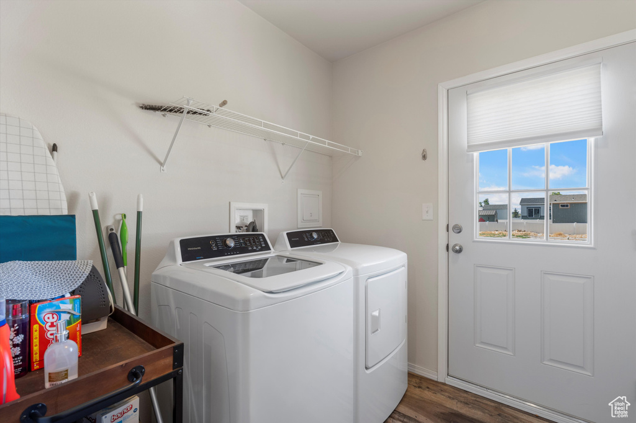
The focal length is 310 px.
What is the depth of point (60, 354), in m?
0.748
